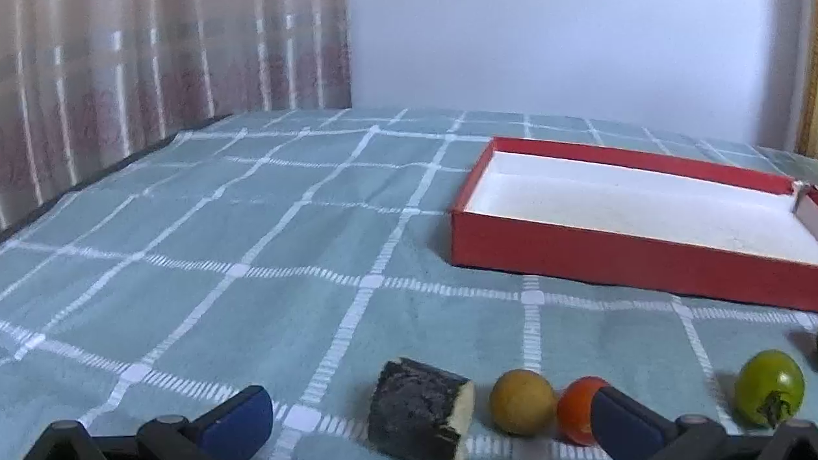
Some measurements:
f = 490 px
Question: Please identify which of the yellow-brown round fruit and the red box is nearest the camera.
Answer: yellow-brown round fruit

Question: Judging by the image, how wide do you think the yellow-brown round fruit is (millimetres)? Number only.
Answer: 25

